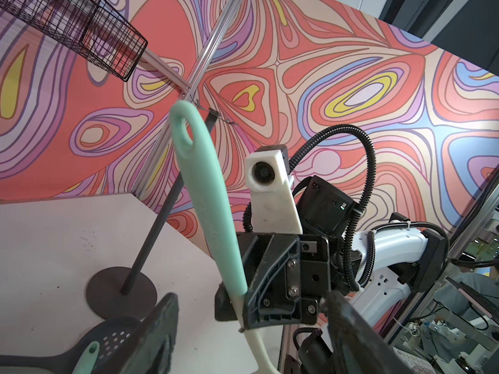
lateral correction for the teal handle seen at column 196, row 155: 1.0 in to the left.
approach-axis distance from the jaw tips to the teal handle seen at column 196, row 155: 1.2 in.
the teal handle seen at column 196, row 155 vertical alignment error from the gripper axis, hand camera: 2.1 in up.
